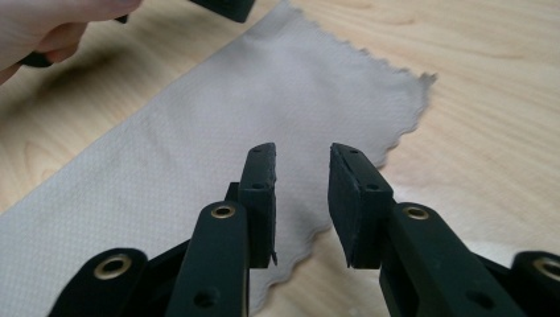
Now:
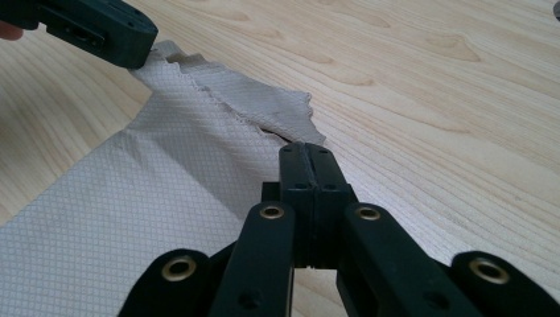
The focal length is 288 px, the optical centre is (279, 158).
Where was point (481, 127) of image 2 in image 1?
[535, 51]
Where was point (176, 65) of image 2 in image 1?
moved
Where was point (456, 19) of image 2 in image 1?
out of view
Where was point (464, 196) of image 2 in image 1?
[522, 114]
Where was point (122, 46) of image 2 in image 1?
moved
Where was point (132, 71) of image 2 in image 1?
moved
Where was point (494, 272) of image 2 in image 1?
on the gripper
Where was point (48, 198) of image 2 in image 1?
[104, 138]
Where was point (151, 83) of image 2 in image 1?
moved
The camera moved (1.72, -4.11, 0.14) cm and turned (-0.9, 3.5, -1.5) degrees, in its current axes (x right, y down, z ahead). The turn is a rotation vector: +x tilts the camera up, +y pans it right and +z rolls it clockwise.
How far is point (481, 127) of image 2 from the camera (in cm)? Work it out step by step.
Match in image 1: (535, 51)
Lens distortion: small
Without the rotation = (535, 51) rotated by (0.9, -3.5, 1.5) degrees = (509, 58)
Disparity in y = 58 - 127 = -69 px
Pixels from centre = 58 - 158 = -100 px
Depth = (focal length * move down - pixels from centre * move ahead) / disparity = (288 * (-4.11) - (-100) * 0.14) / (-69) = (-1183.68 - (-14)) / (-69) = -1169.68 / (-69) = 17.0 cm
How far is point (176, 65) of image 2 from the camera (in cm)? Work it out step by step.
Match in image 1: it moved, so can't triangulate
Depth ~ 14.7 cm
